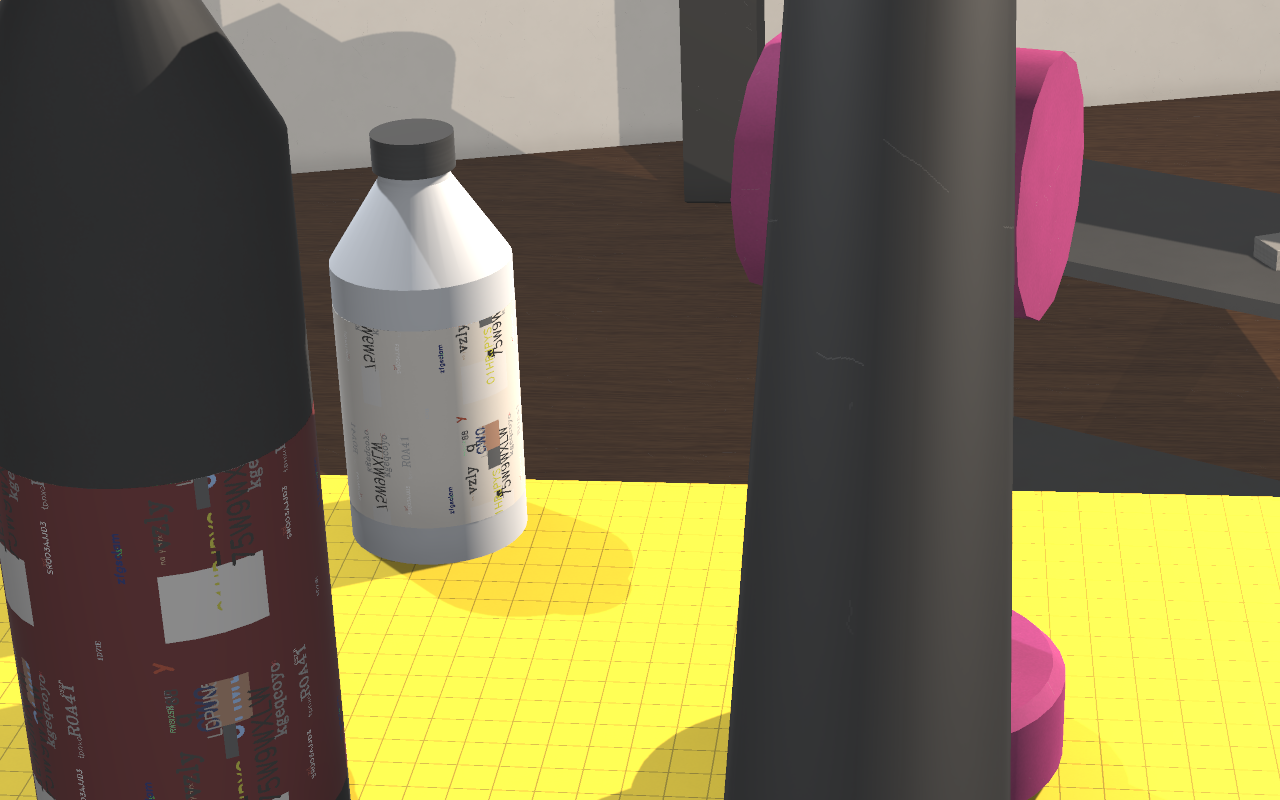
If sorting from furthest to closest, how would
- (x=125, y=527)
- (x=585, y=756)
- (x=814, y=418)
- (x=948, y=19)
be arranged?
(x=585, y=756), (x=125, y=527), (x=948, y=19), (x=814, y=418)

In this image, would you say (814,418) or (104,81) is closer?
(814,418)

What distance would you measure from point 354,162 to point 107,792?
349.1cm

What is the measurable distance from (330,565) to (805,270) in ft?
1.325

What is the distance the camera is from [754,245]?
706 millimetres

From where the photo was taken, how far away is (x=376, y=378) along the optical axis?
2.936ft

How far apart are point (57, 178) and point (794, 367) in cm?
18.8

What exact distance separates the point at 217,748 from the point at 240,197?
15.2 cm

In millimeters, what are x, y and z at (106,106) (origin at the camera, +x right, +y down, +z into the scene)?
(-129, -71, 603)

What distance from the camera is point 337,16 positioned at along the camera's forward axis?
4.011 metres

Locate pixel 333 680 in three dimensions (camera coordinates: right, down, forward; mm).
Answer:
(-86, 79, 701)

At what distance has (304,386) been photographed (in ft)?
2.176

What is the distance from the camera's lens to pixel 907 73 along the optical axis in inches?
22.92

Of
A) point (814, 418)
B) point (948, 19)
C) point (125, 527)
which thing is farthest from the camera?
point (125, 527)

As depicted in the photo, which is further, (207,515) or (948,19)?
(207,515)

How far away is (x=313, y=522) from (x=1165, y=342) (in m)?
2.791

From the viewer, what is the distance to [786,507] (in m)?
0.527

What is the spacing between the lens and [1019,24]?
4209 millimetres

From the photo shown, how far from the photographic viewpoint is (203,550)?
2.116ft

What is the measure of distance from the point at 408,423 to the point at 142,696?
25.5 centimetres

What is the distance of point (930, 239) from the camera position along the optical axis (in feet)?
1.827

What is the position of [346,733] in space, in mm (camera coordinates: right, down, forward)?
(-96, 109, 816)
